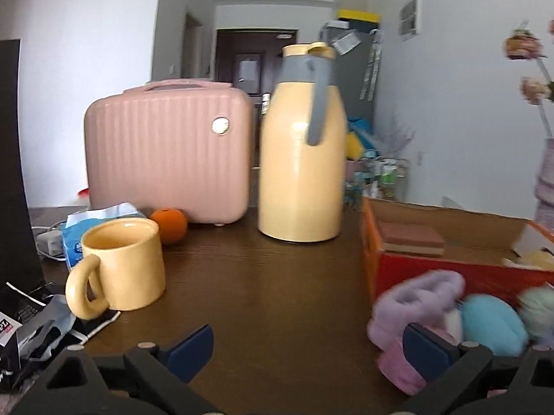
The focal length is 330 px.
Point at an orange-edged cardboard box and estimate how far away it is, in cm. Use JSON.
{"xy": [477, 239], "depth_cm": 53.7}
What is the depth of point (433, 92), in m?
1.67
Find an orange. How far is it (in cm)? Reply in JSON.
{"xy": [172, 221], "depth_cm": 45.8}
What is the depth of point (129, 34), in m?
1.95
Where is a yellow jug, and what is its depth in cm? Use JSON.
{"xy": [305, 124], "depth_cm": 43.3}
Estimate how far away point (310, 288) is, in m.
0.39
